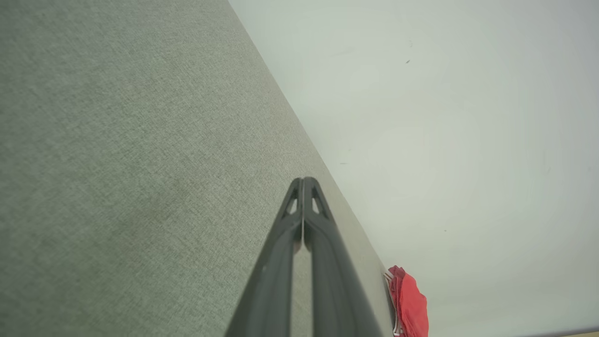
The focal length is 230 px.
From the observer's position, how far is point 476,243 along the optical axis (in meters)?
0.757

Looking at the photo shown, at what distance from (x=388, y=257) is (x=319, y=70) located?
68.9 cm

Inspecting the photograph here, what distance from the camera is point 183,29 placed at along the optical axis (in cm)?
24.3

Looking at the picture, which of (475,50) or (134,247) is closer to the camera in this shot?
(134,247)

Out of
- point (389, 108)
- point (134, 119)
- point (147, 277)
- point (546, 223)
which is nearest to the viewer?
point (147, 277)

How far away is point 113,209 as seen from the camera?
13.2cm

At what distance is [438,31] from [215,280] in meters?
0.623

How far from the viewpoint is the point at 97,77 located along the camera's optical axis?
0.475 feet

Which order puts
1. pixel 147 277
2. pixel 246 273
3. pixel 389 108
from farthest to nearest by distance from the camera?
pixel 389 108
pixel 246 273
pixel 147 277

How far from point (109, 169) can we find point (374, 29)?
556mm

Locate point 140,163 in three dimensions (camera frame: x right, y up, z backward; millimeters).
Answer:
(-111, 11, -153)

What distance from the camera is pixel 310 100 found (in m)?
0.580

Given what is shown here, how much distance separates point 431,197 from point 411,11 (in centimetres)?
49.7

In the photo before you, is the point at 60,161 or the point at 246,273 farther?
the point at 246,273

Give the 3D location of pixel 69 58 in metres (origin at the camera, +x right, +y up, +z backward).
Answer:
(-0.147, 0.077, -0.133)

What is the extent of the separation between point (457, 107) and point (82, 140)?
0.688 m

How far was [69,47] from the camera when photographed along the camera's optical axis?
135 mm

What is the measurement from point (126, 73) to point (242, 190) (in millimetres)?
135

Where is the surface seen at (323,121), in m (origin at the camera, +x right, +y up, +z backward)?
(0.061, 0.154, -0.604)

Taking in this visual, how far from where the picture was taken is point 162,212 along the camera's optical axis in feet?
0.510

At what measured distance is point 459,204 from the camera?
0.690 metres

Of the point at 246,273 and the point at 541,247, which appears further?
the point at 541,247

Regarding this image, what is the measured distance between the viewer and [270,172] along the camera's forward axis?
29.0cm
